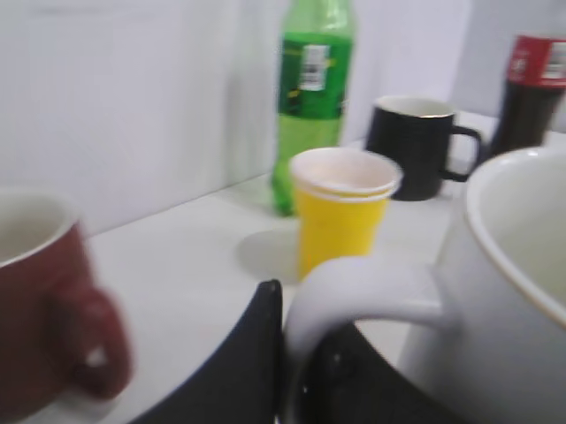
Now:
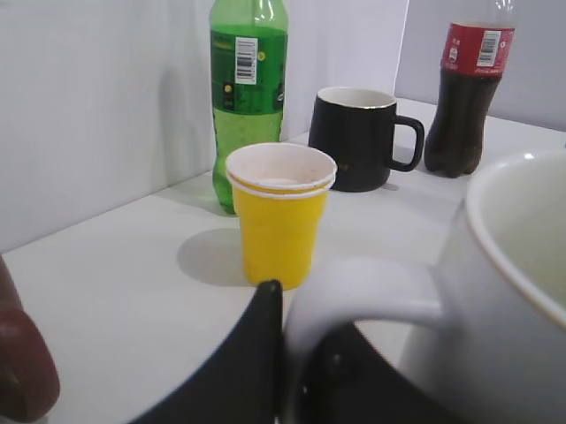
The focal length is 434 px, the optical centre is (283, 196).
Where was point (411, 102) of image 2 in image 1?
[467, 113]
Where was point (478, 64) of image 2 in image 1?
[544, 75]
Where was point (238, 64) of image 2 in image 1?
[305, 70]
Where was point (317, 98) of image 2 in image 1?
[375, 107]
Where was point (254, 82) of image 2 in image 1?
[320, 88]
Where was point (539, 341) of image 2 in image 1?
on the gripper
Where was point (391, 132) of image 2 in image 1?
[448, 141]
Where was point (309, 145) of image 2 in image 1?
[369, 152]
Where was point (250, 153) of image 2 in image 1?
[312, 157]
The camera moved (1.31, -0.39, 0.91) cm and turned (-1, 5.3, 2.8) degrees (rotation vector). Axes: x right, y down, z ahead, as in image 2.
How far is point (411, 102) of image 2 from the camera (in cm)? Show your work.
In image 1: (467, 113)
Lens distortion: small
Corrected for the turn = (467, 113) rotated by (1, -5.3, -2.8) degrees = (418, 100)
Shift in x = 418 - 411 = 7 px, too small to triangulate
Estimated depth ~ 78.5 cm
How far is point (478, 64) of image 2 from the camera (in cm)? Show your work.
In image 1: (544, 75)
Lens distortion: small
Corrected for the turn = (544, 75) rotated by (1, -5.3, -2.8) degrees = (487, 62)
Shift in x = 487 - 478 = 9 px, too small to triangulate
Estimated depth ~ 43.1 cm
